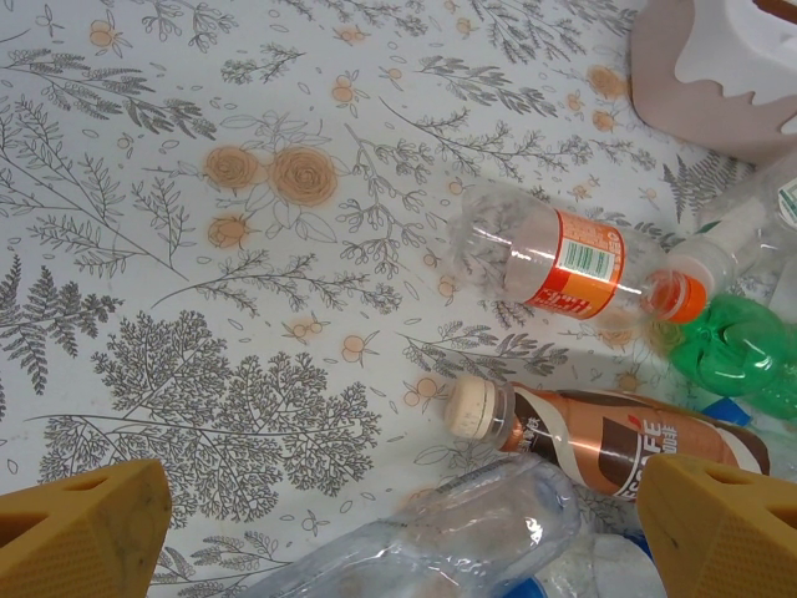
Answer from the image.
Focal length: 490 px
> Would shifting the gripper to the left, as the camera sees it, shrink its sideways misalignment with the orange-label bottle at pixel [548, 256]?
no
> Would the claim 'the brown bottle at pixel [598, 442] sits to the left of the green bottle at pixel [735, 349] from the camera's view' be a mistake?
no
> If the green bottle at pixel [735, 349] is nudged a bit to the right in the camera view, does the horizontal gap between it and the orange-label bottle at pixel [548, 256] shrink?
no
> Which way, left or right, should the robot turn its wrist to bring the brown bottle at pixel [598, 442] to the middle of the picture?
right
